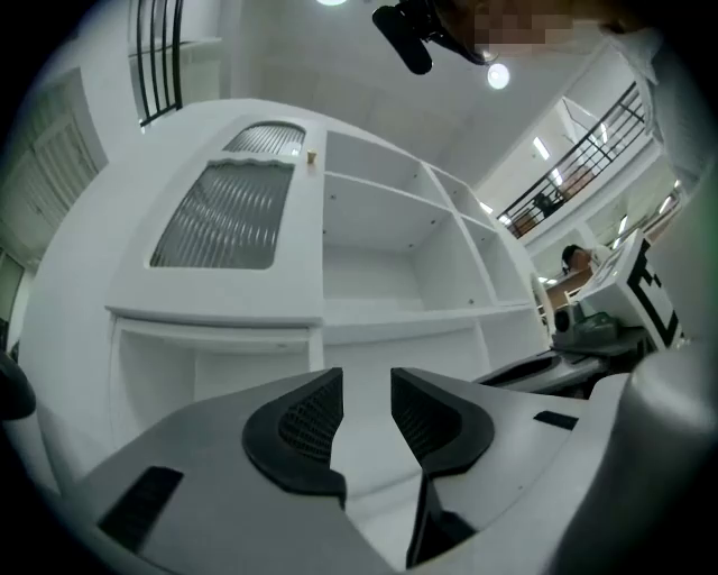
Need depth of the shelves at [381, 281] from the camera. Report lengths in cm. 55.3
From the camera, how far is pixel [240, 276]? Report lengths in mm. 167
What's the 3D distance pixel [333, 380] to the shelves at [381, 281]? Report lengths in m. 0.478
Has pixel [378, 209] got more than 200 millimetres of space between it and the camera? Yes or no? yes
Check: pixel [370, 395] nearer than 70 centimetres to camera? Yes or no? yes
